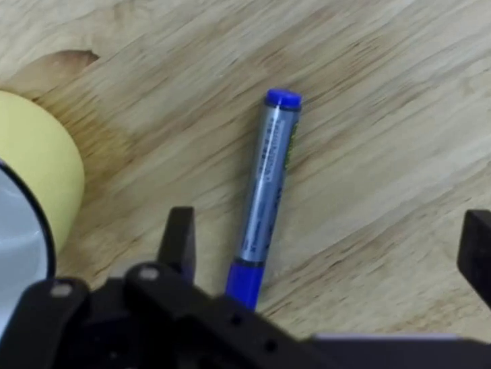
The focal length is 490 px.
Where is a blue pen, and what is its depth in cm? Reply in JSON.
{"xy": [281, 114], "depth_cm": 23.4}
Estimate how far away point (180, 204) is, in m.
0.264
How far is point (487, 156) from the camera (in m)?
0.273
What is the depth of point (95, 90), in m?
0.240
